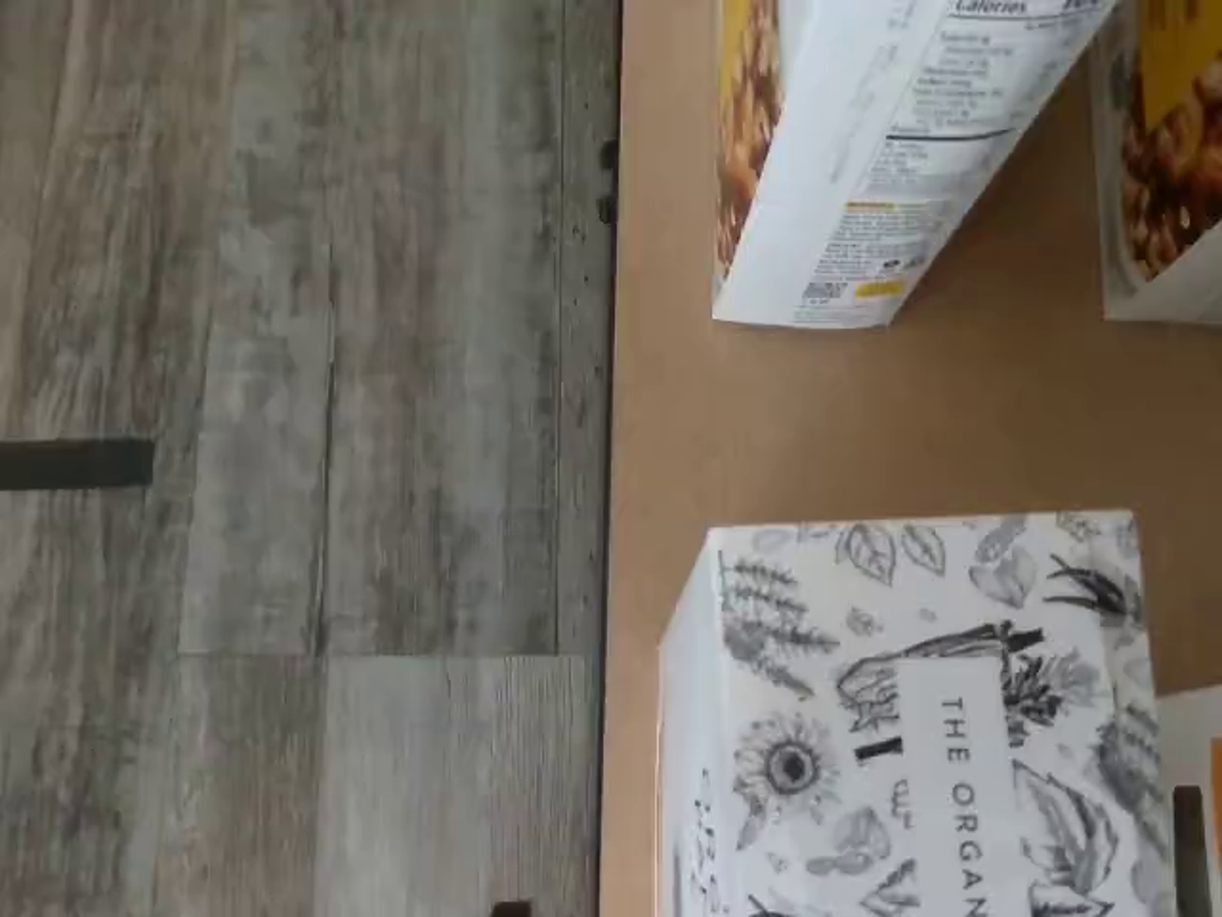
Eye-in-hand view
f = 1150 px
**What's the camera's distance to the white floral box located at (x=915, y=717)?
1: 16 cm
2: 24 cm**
1: 16 cm

